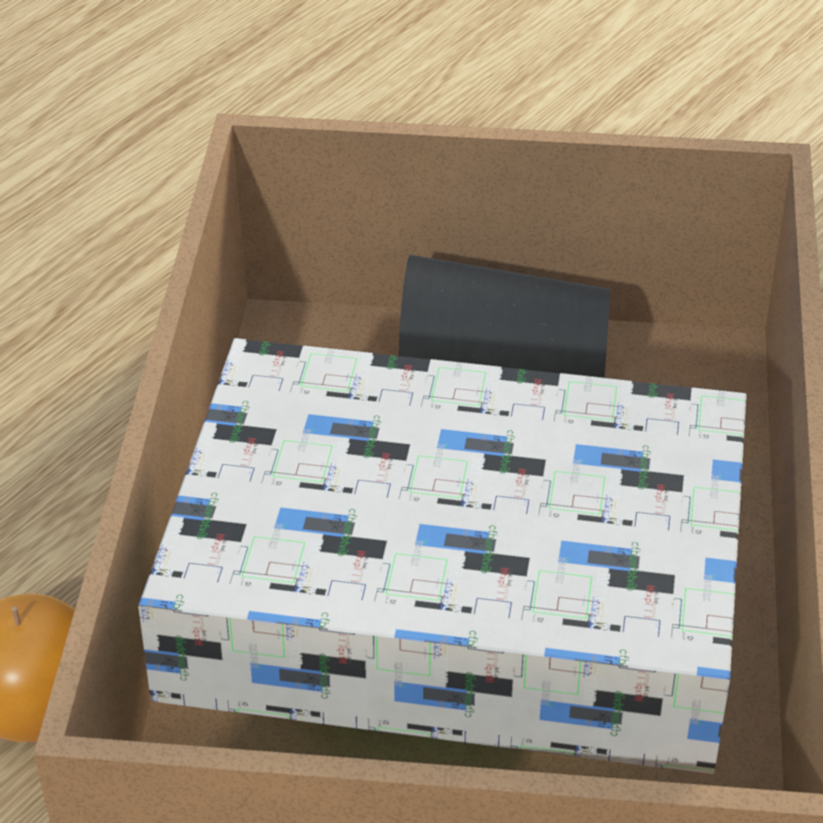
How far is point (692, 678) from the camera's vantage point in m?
0.729

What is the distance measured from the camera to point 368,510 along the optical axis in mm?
789

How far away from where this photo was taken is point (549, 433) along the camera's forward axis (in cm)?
82.3

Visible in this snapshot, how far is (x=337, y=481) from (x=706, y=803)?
0.643 feet

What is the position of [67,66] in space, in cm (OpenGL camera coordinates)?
(-21.8, 21.8, -125.9)

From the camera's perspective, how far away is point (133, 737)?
866mm

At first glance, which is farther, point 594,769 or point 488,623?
point 594,769

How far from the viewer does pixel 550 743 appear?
766 millimetres

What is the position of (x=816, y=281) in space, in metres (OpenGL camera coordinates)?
(0.187, 0.060, -0.920)

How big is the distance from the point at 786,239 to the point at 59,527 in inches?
15.21

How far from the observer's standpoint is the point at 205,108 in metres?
1.225

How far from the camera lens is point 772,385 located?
1015 millimetres

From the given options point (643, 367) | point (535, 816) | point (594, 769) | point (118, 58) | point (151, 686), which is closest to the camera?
point (535, 816)

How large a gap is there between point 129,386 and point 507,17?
40.3 centimetres

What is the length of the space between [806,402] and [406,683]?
0.754 ft

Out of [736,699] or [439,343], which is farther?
[439,343]

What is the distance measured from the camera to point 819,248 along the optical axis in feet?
3.688
